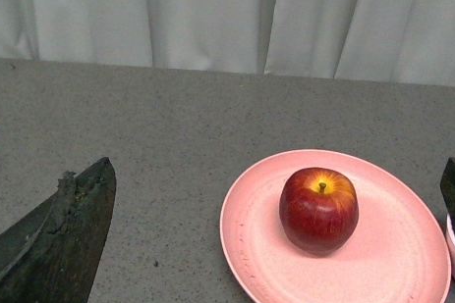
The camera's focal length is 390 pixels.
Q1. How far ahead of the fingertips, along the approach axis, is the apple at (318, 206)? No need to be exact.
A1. About 18 centimeters.

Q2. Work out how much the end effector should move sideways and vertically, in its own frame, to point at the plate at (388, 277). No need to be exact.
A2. Right 14 centimeters, then down 27 centimeters.

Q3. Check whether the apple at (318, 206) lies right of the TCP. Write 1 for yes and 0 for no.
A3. 1

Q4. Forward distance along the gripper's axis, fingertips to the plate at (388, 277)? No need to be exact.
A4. About 16 centimeters.

